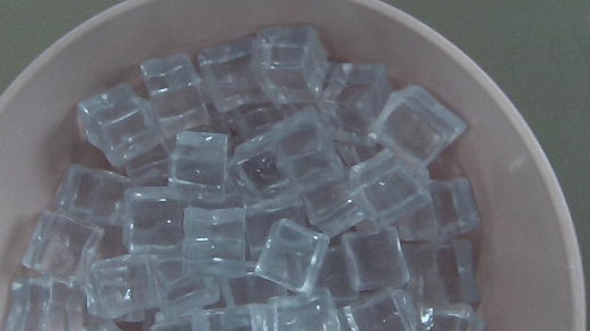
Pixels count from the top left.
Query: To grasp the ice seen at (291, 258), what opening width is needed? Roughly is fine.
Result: 2 centimetres
